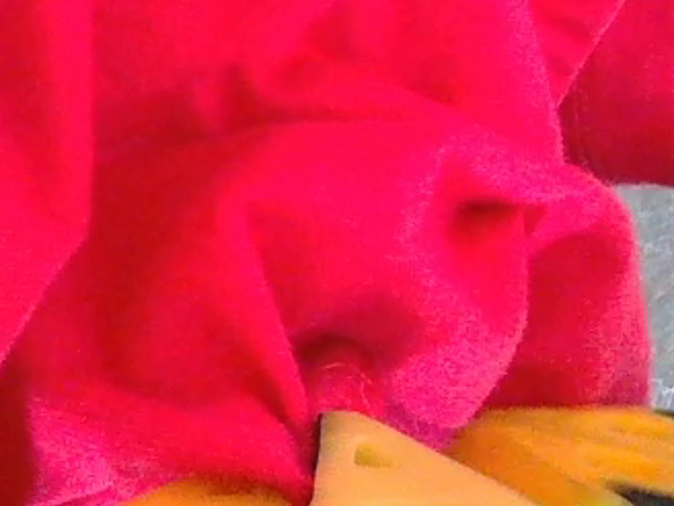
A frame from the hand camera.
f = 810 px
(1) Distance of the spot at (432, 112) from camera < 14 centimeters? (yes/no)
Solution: yes
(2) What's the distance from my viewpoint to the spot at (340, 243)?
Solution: about 9.2 centimeters
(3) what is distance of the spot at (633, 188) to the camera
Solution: about 23.9 centimeters
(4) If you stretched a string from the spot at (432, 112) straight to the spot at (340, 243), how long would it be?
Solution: about 2.3 centimeters
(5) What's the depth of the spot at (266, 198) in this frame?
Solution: about 9.0 centimeters
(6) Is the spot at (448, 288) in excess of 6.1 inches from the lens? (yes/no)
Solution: no
